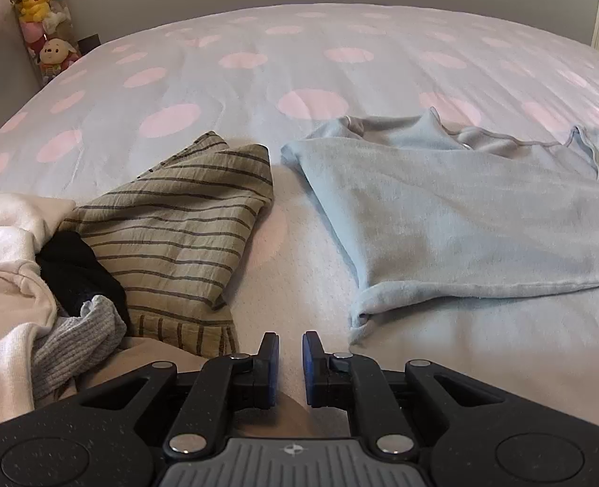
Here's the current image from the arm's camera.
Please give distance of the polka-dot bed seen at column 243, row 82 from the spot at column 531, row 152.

The estimated distance from the spot at column 531, row 152 to the polka-dot bed seen at column 243, row 82 is 336 millimeters.

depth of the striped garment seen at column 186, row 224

The depth at the striped garment seen at column 186, row 224 is 214 millimeters.

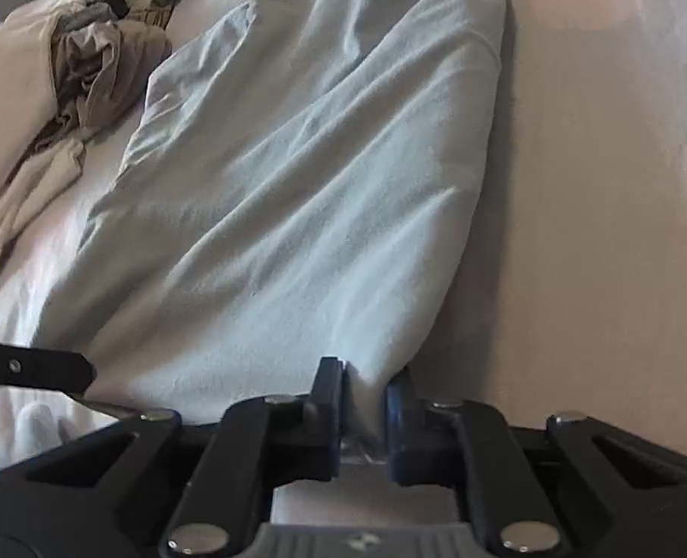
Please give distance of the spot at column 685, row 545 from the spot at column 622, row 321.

The estimated distance from the spot at column 622, row 321 to the spot at column 685, row 545 is 145 millimeters.

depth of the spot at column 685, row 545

The depth at the spot at column 685, row 545 is 50 millimeters.

